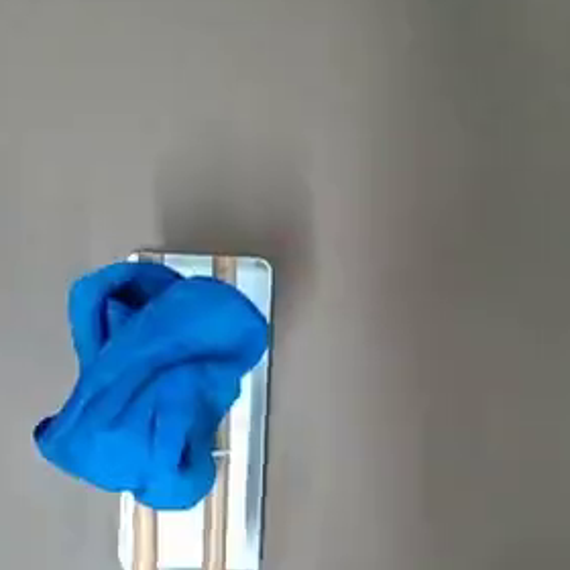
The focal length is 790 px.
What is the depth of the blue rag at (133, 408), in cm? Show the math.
True size ≈ 12.2 cm
Edges: (103, 488), (184, 277)
Size in the image = √((184 - 103)² + (488 - 277)²) = 226 px
Distance from the camera = focal length × true size / size in the image = 790 × 12.2 / 226 = 42.6 cm
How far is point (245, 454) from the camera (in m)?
0.588
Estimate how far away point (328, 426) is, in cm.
59.2
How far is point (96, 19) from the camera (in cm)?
55.3
